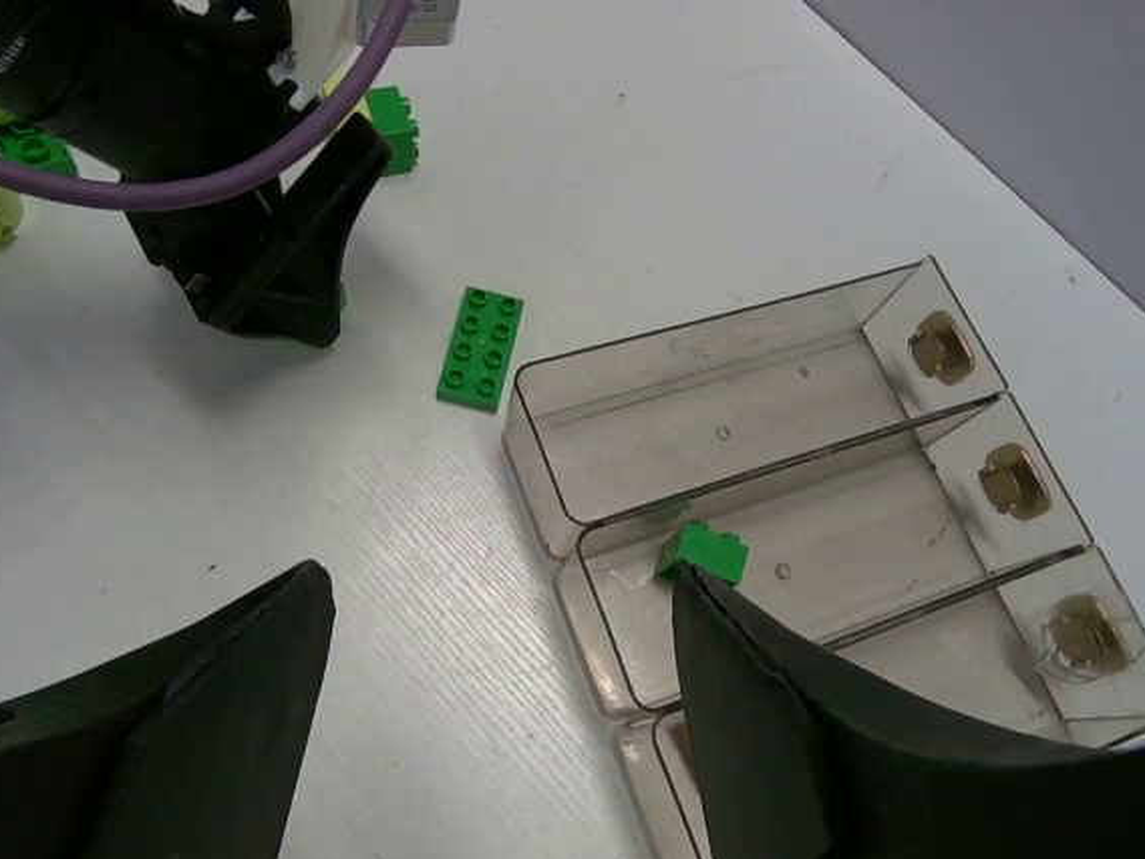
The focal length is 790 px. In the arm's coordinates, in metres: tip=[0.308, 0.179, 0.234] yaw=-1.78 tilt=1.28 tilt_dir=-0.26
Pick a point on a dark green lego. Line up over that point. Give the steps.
Dark green lego: pixel (387, 105)
Spot straight below the gripper: (443, 713)
Gap right in the picture ~ -0.048 m
Gap up in the picture ~ 0.307 m
Picture right, in the arm's axes = (cos(yaw), sin(yaw)) = (cos(-1.78), sin(-1.78)) = (-0.208, -0.978)
Picture up, in the arm's axes = (-sin(yaw), cos(yaw)) = (0.978, -0.208)
Move = gap right * picture right + gap up * picture up = -0.048 * (-0.208, -0.978) + 0.307 * (0.978, -0.208) = (0.310, -0.017) m
Goal = tip + move = (0.308, 0.179) + (0.310, -0.017) = (0.618, 0.162) m
Length of the move = sqrt(0.310**2 + (-0.017)**2) = 0.310 m
Lined up before the move (within 0.02 m)? 0.310 >= 0.02, so no
